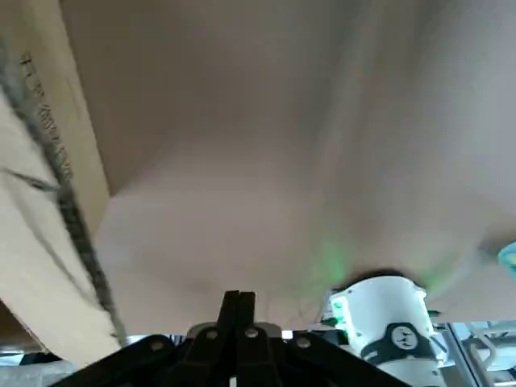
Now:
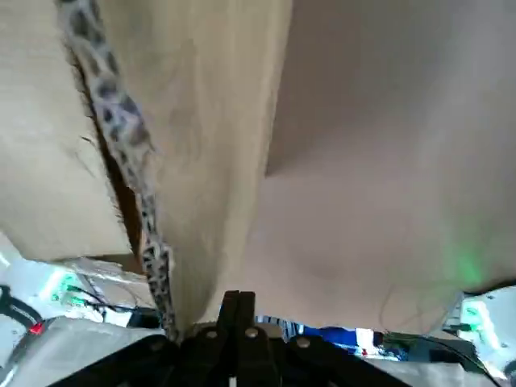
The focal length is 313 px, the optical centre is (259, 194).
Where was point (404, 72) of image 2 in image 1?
[220, 90]
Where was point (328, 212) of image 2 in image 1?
[187, 227]
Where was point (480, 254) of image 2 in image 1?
[336, 255]
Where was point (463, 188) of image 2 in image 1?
[306, 198]
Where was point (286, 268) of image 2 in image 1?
[162, 285]
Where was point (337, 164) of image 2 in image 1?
[181, 180]
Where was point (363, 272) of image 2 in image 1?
[238, 281]
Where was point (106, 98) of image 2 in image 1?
moved
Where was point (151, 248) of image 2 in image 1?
moved
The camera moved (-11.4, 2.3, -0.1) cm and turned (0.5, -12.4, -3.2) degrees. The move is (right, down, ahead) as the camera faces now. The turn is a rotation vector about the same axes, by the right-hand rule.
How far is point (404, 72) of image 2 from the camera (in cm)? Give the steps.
Same point in image 1: (220, 90)
Lens distortion: small
Without the rotation = (220, 90) rotated by (-0.5, 12.4, 3.2) degrees = (294, 93)
Disparity in x = 294 - 404 = -110 px
Pixels from centre = 294 - 259 = 35 px
Depth = (focal length * move right - pixels from centre * move ahead) / disparity = (313 * (-11.4) - 35 * (-0.1)) / (-110) = (-3568.2 - (-3.5)) / (-110) = -3564.7 / (-110) = 32.4 cm
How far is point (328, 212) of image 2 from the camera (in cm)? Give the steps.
Same point in image 1: (187, 227)
Lens distortion: small
Without the rotation = (187, 227) rotated by (-0.5, 12.4, 3.2) degrees = (254, 227)
Disparity in x = 254 - 328 = -74 px
Pixels from centre = 254 - 259 = -5 px
Depth = (focal length * move right - pixels from centre * move ahead) / disparity = (313 * (-11.4) - (-5) * (-0.1)) / (-74) = (-3568.2 - 0.5) / (-74) = -3568.7 / (-74) = 48.2 cm
